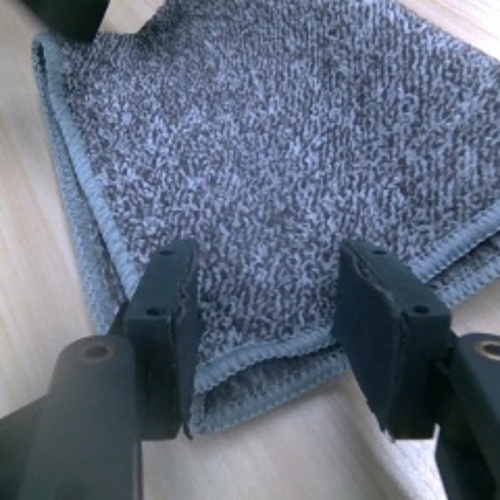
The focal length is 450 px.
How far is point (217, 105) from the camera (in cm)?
15.0
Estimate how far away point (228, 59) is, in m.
0.163
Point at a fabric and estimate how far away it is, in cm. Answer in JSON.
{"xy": [278, 128], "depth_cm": 13.5}
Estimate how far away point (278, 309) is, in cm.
9.6
